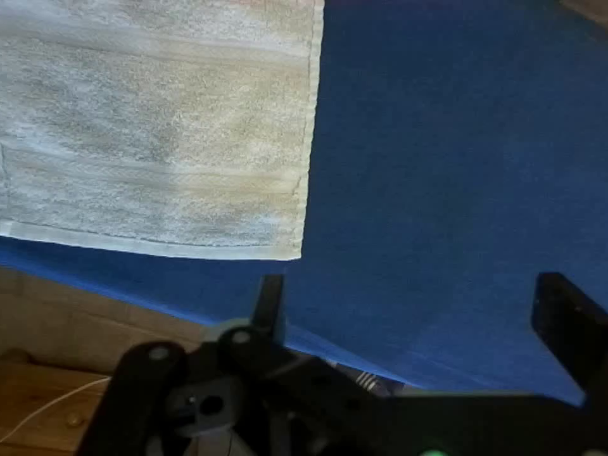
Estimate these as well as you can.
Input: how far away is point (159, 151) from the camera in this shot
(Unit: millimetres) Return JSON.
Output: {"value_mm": 359}
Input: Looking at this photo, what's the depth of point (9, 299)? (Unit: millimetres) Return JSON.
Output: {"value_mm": 1317}
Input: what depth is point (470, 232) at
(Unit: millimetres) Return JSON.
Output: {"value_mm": 389}
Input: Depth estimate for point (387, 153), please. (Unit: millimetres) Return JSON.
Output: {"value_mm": 368}
